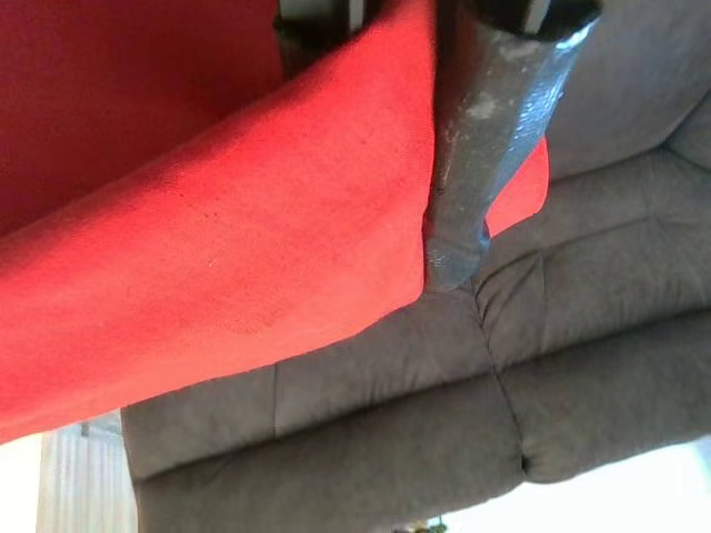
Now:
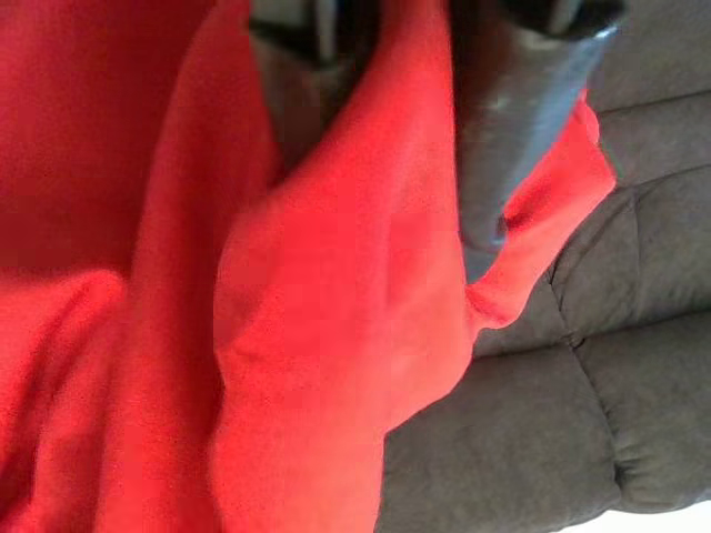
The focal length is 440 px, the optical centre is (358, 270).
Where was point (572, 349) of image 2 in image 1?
[496, 376]
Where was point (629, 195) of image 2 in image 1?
[538, 257]
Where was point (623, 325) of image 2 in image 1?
[532, 357]
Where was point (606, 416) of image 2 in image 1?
[516, 426]
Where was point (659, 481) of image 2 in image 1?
[550, 467]
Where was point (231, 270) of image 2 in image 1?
out of view
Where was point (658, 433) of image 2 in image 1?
[549, 437]
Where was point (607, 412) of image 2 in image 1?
[517, 423]
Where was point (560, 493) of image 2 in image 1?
[483, 483]
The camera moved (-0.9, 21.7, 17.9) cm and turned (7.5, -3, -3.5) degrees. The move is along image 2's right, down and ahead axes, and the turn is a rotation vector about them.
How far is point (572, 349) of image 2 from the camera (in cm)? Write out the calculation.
Match in image 1: (496, 376)
Lens distortion: small
Without the rotation = (496, 376) rotated by (-7.5, 3, 3.5) degrees = (519, 452)
Shift in y = 452 - 349 = 103 px
Pixels from centre = 452 - 270 = 182 px
Depth = (focal length × move down - pixels from centre × move ahead) / shift = (440 × 21.7 - 182 × 17.9) / 103 = (9548 - 3257.8) / 103 = 6290.2 / 103 = 61.1 cm
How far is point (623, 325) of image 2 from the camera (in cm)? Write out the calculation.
Match in image 1: (532, 357)
Lens distortion: small
Without the rotation = (532, 357) rotated by (-7.5, 3, 3.5) degrees = (559, 434)
Shift in y = 434 - 325 = 109 px
Pixels from centre = 434 - 270 = 164 px
Depth = (focal length × move down - pixels from centre × move ahead) / shift = (440 × 21.7 - 164 × 17.9) / 109 = (9548 - 2935.6) / 109 = 6612.4 / 109 = 60.7 cm
